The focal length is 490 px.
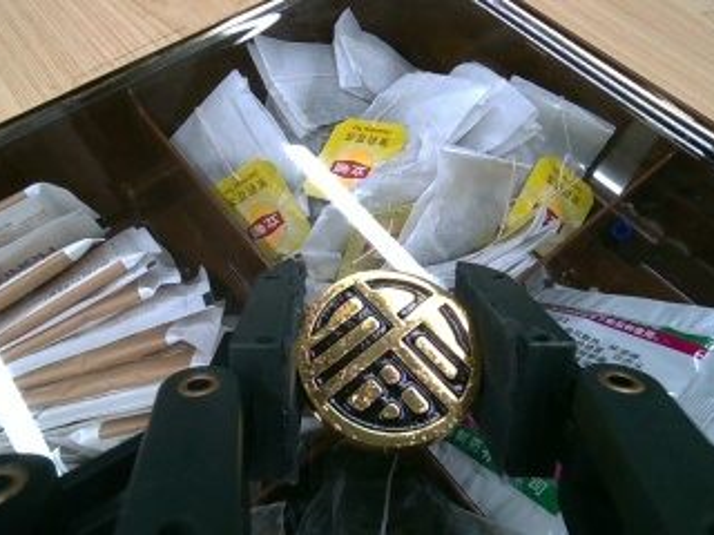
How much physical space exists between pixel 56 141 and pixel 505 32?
0.516 ft

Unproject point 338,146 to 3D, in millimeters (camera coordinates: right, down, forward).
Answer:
(-7, -41, 162)

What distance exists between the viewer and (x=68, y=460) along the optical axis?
0.338ft

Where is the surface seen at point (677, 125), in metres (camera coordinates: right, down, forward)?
(0.098, -0.043, 0.151)

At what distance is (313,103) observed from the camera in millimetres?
168

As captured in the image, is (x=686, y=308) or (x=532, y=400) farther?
(x=686, y=308)

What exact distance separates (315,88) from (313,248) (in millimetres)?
68

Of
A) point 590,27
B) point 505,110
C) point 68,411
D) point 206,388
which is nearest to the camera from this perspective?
point 206,388

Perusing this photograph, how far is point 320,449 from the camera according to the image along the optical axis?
10.2cm

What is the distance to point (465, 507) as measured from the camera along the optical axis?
0.101 meters

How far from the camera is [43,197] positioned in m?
0.138

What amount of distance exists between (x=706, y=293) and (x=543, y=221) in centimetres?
8.2

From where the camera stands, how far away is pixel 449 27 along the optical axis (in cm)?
19.3

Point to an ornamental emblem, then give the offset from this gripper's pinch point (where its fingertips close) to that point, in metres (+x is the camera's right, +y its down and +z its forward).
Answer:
(384, 360), offset (0.000, 0.007, -0.032)

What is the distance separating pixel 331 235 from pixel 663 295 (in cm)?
12.8

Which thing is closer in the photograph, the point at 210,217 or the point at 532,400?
the point at 532,400

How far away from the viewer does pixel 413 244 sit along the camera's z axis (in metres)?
0.143

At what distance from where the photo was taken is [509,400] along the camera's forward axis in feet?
0.244
